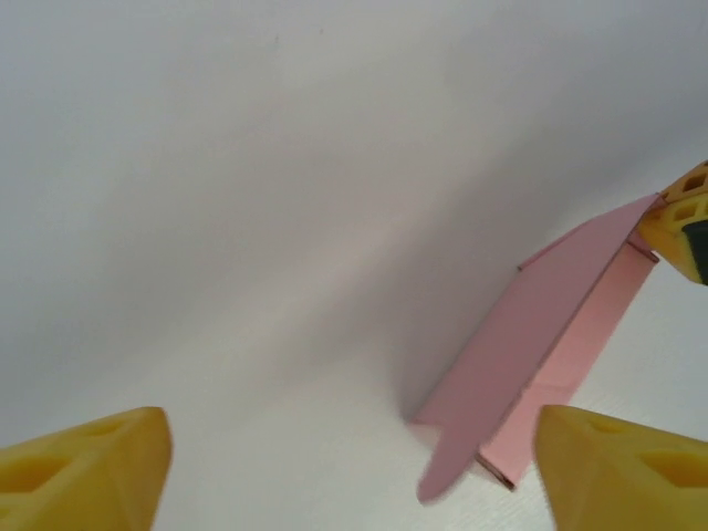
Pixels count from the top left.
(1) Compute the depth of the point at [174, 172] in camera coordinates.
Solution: approx. 34.5 cm
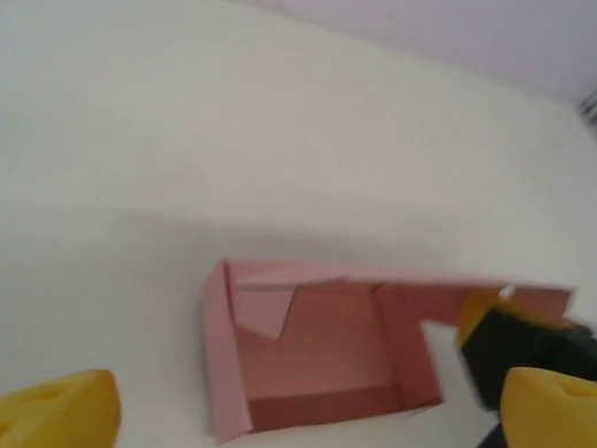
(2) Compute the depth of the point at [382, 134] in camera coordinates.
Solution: approx. 51.1 cm
